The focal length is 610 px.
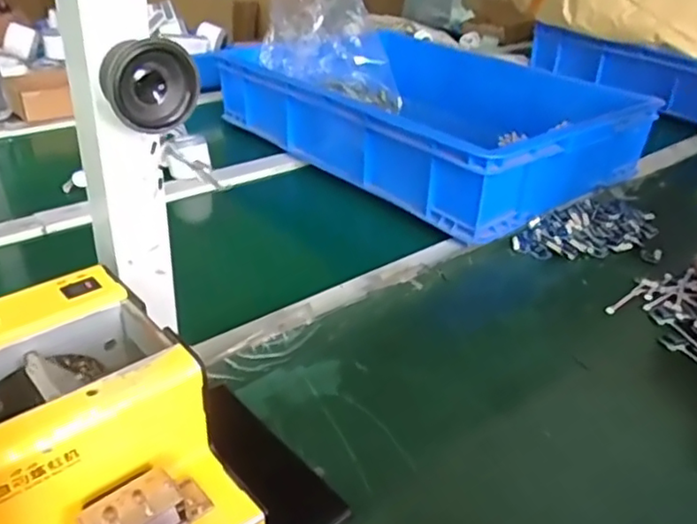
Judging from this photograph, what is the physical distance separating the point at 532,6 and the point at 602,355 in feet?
3.569

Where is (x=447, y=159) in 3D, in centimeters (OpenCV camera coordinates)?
(11.4, -11.8, 69.9)

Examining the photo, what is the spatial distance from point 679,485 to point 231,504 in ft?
1.136

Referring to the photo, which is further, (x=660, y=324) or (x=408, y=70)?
(x=408, y=70)

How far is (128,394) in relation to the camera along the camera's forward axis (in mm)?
303

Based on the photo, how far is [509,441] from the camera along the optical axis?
490 mm

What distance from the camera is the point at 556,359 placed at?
1.868 feet

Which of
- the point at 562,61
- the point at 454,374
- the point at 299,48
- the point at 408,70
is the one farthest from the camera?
the point at 562,61

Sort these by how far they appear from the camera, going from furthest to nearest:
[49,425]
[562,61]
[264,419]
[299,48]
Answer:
[562,61]
[299,48]
[264,419]
[49,425]

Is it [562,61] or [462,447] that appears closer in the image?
[462,447]

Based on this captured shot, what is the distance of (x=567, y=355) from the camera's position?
1.884 feet

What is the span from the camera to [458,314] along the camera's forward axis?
61.3 cm

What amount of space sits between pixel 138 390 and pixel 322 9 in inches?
34.08

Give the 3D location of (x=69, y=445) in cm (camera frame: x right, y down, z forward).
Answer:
(-13.1, 8.6, 28.4)

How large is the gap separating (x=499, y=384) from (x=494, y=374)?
0.012 m

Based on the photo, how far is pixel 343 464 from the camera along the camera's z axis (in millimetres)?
455

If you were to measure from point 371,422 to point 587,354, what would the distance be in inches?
8.97

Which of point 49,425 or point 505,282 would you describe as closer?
point 49,425

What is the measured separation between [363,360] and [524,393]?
14.3cm

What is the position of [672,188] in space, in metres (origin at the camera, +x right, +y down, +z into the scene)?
(0.588, -0.134, 1.101)

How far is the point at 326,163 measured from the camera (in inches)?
35.48

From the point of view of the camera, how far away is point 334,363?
54.4cm

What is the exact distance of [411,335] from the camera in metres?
0.581
